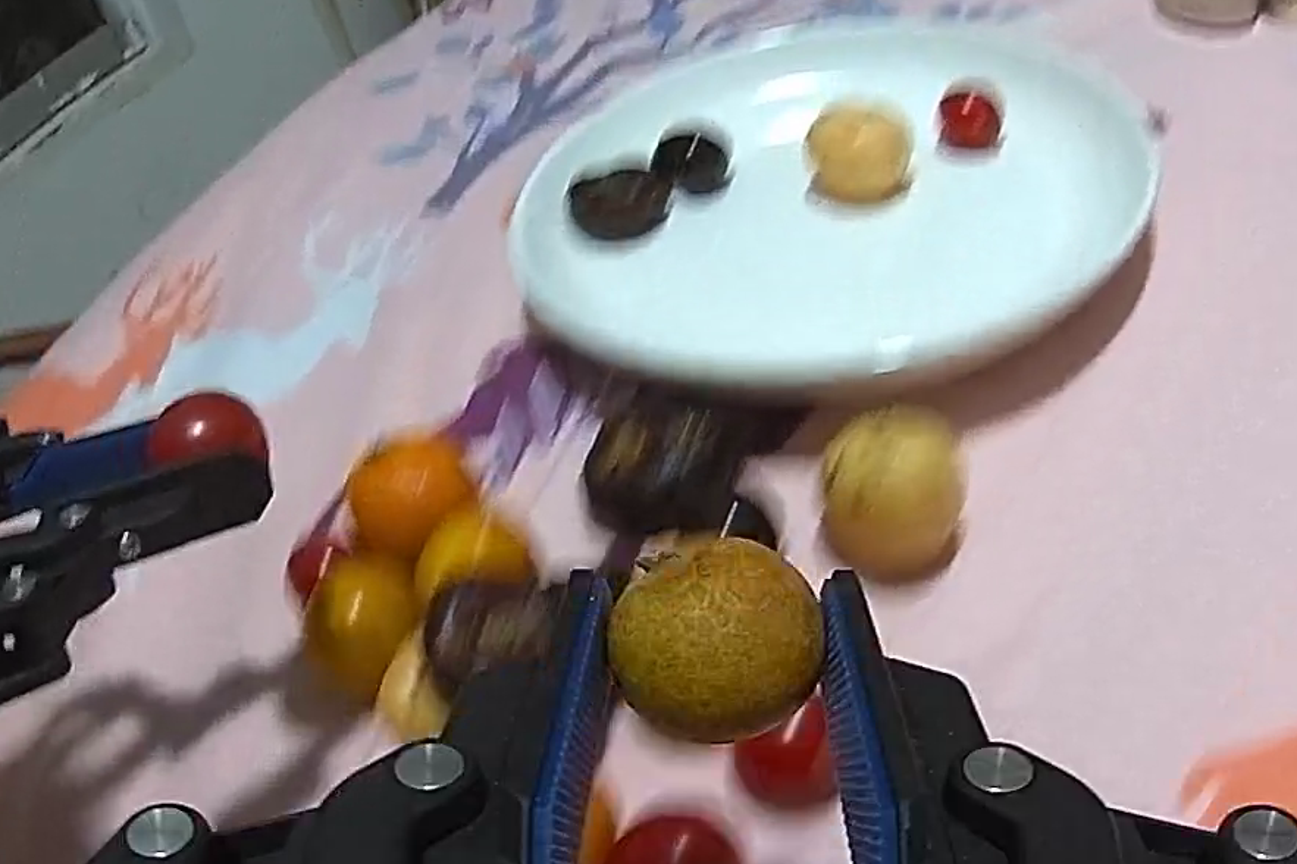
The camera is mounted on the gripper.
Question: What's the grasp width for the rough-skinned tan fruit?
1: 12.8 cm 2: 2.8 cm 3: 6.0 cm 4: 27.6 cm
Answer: 2

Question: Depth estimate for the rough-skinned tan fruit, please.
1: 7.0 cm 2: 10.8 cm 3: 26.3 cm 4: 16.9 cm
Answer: 2

